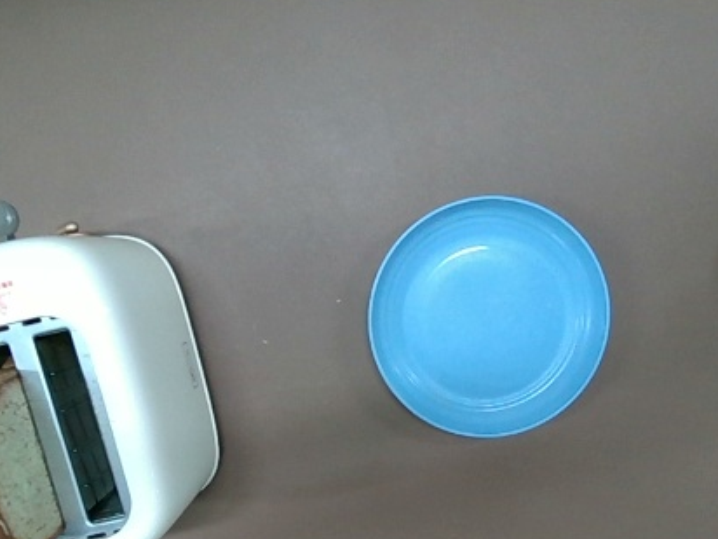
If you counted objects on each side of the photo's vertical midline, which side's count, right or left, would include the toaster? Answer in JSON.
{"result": "left"}
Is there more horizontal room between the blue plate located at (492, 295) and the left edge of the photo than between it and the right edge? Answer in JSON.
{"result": "yes"}
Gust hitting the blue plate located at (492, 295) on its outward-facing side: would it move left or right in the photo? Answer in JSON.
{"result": "left"}
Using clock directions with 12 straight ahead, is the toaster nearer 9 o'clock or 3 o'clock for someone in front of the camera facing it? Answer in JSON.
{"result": "3 o'clock"}
